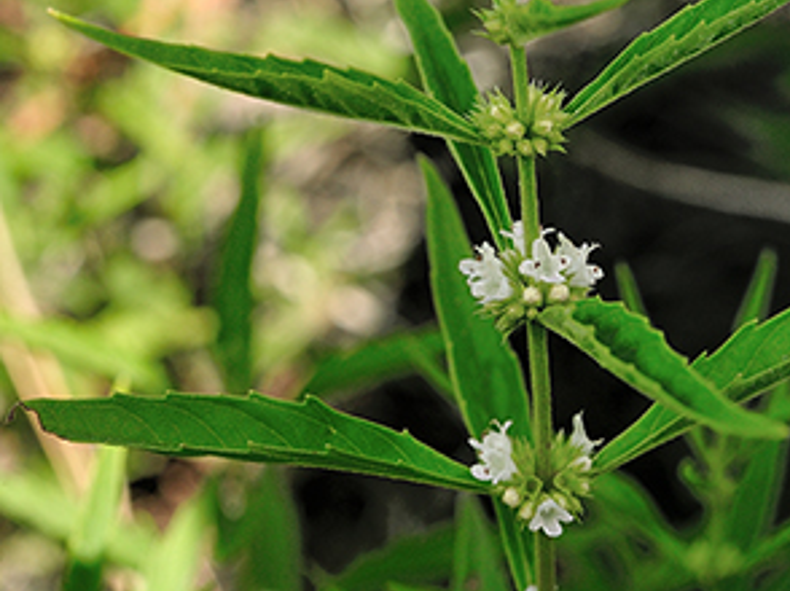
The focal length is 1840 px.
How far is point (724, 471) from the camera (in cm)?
34.3
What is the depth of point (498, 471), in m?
0.250
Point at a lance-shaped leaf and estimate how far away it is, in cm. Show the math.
Position in the image: (251, 436)
Edges: (25, 404), (476, 484)
Size in pixels = √((476 - 25)² + (484 - 404)²) = 458 px
True size ≈ 5.7 cm
Distance = focal length × true size / size in pixels = 1840 × 5.7 / 458 = 22.9 cm
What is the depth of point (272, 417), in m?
0.230
